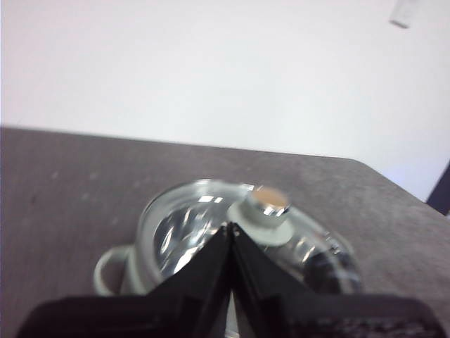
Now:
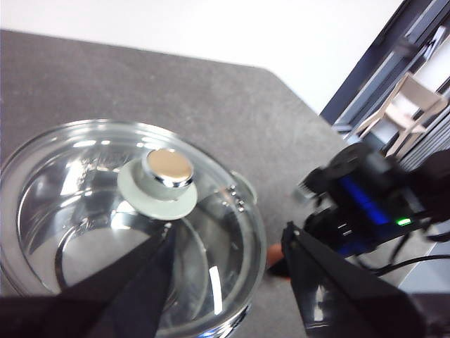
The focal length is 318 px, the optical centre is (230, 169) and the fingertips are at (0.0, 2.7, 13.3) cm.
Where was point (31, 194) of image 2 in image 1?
[163, 232]
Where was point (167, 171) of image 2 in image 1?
[266, 202]
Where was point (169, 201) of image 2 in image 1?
[269, 230]
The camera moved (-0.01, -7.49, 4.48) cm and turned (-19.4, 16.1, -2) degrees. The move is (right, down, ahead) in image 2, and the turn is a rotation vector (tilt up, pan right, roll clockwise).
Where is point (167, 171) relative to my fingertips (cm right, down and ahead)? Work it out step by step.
Match in image 1: (266, 202)
Lens distortion: small
Corrected for the turn = (266, 202) rotated by (19.4, -16.1, 2) degrees = (176, 92)
Shift in y = 92 - 171 = -79 px
Pixels from centre = 92 - 169 = -77 px
Depth = (focal length * move down - pixels from centre * move ahead) / shift = (318 * (-7.49) - (-77) * 4.48) / (-79) = (-2381.82 - (-344.96)) / (-79) = -2036.86 / (-79) = 25.8 cm
Right of the camera = (x - centre x) * depth / focal length = (167 - 230) * 25.8 / 318 = -5.1 cm
Down from the camera = (y - centre y) * depth / focal length = (171 - 169) * 25.8 / 318 = 0.2 cm
Offset = (right, down, depth) - fingertips = (-5.1, 0.2, 25.8) - (0.0, 2.7, 13.3) = (-5.1, -2.5, 12.5) cm
Would the fingertips close on that exact spot? no
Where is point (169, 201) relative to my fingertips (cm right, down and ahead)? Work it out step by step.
Match in image 1: (269, 230)
Lens distortion: small
Corrected for the turn = (269, 230) rotated by (19.4, -16.1, 2) degrees = (178, 120)
Shift in y = 120 - 201 = -81 px
Pixels from centre = 120 - 169 = -49 px
Depth = (focal length * move down - pixels from centre * move ahead) / shift = (318 * (-7.49) - (-49) * 4.48) / (-81) = (-2381.82 - (-219.52)) / (-81) = -2162.3 / (-81) = 26.7 cm
Right of the camera = (x - centre x) * depth / focal length = (169 - 230) * 26.7 / 318 = -5.1 cm
Down from the camera = (y - centre y) * depth / focal length = (201 - 169) * 26.7 / 318 = 2.7 cm
Offset = (right, down, depth) - fingertips = (-5.1, 2.7, 26.7) - (0.0, 2.7, 13.3) = (-5.1, 0.0, 13.4) cm
Would the fingertips close on that exact spot? no
